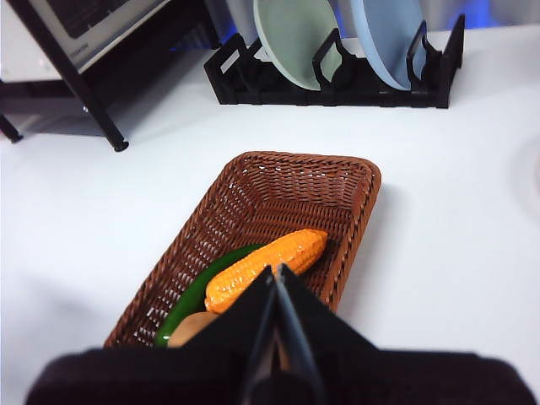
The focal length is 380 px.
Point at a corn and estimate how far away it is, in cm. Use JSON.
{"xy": [297, 249], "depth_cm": 37.2}
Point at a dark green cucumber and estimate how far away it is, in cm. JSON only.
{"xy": [190, 303], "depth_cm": 37.1}
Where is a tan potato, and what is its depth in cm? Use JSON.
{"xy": [182, 333], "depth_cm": 33.0}
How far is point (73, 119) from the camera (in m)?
0.856
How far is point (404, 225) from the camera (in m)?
0.424
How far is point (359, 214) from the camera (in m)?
0.367
